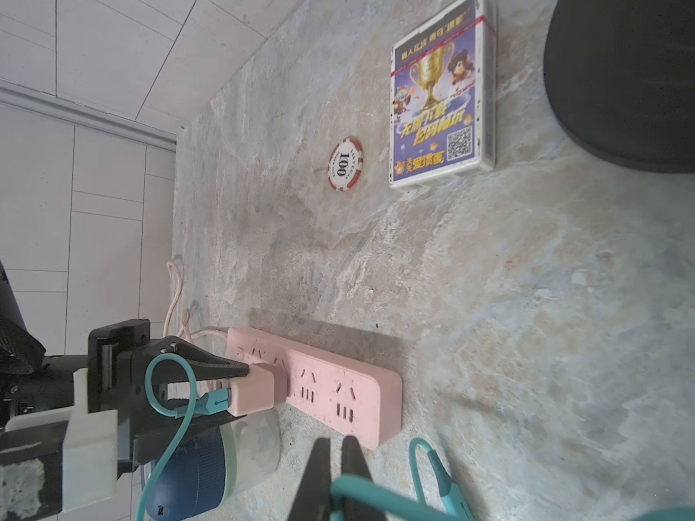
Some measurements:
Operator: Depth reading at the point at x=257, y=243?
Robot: The depth at the point at x=257, y=243 is 0.374 meters.
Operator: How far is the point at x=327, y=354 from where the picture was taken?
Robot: Along the camera's viewing axis, the point at x=327, y=354 is 0.256 meters out.
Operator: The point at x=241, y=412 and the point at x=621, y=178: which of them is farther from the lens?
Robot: Of the pair the point at x=241, y=412 and the point at x=621, y=178, the one farther out is the point at x=241, y=412.
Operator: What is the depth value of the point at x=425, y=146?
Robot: The distance between the lens and the point at x=425, y=146 is 0.191 meters.
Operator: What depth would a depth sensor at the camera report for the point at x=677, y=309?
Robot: Relative to the camera, the point at x=677, y=309 sits at a depth of 0.126 meters.
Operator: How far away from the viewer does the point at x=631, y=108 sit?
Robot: The z-distance from the camera to the point at x=631, y=108 is 0.129 meters.
